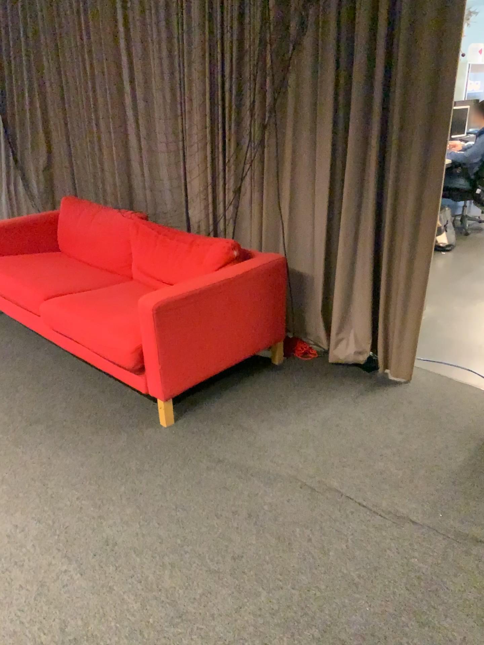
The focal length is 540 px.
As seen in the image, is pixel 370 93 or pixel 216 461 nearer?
pixel 216 461

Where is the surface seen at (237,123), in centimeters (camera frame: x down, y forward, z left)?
(-107, 300, 2)

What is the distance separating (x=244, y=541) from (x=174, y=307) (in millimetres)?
1019

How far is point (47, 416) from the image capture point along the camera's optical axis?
263cm

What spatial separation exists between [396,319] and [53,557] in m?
1.88

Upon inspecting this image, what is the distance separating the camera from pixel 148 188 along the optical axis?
12.6 feet

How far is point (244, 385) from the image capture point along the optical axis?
9.36 feet

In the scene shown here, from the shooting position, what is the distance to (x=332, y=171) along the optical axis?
2.75 meters

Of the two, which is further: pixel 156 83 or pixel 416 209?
pixel 156 83

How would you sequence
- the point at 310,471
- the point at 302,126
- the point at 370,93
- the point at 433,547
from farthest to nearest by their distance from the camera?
the point at 302,126 > the point at 370,93 > the point at 310,471 > the point at 433,547

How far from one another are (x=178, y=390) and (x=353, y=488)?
91 centimetres

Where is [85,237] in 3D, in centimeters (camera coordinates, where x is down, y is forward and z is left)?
(-53, 364, 105)

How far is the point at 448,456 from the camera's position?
227 cm

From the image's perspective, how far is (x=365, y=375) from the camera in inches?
116

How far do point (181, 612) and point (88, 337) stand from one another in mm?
1395

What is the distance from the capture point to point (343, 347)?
2996mm

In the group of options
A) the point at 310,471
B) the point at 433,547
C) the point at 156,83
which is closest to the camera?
the point at 433,547

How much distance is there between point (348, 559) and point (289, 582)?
218mm

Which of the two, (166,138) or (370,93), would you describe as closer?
(370,93)

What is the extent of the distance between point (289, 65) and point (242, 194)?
726 mm

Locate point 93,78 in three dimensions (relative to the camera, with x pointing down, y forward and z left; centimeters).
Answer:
(-171, 389, 106)

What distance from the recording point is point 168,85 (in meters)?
3.39

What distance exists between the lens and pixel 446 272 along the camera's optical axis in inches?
178
